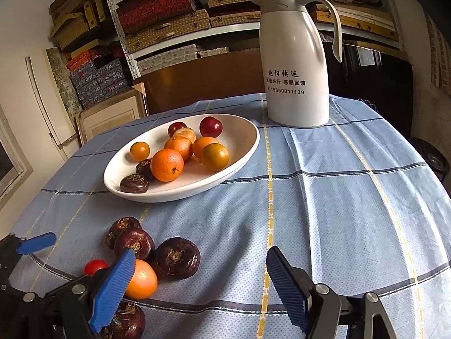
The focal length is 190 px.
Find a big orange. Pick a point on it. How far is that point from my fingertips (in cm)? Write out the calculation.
Where the fingertips would meet: pixel (203, 251), depth ~ 12.9 cm
Big orange: pixel (167, 163), depth ~ 24.6 cm
Ahead = object depth - fingertip depth = 24.6 - 12.9 = 11.7 cm
Right of the fingertips ~ -4.5 cm
Down from the fingertips ~ -7.9 cm
Straight-line distance = sqrt(ahead**2 + right**2 + down**2) = sqrt(11.7**2 + (-4.5)**2 + (-7.9)**2) = 14.8 cm
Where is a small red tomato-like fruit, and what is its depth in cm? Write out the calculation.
Pixel: (211, 126)
Edges: (199, 125), (222, 128)
Span in pixels = sqrt((222 - 199)**2 + (128 - 125)**2) = 23 px
Actual span ~ 4.0 cm
Depth = focal length * actual span / span in pixels = 190 * 4.0 / 23 = 33.0 cm
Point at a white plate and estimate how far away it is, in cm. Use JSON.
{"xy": [240, 136], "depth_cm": 30.9}
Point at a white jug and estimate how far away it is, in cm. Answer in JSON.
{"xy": [294, 66], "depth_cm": 25.1}
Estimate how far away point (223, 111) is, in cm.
46.6
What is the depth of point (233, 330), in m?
0.119
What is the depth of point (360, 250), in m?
0.130
